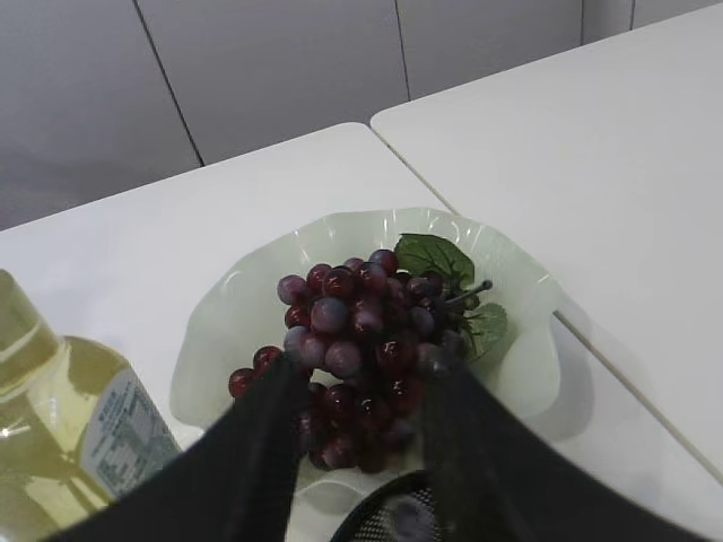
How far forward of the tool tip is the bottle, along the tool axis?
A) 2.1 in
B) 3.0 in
A
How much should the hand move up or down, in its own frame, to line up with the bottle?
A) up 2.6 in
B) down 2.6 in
B
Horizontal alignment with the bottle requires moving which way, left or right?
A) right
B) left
B
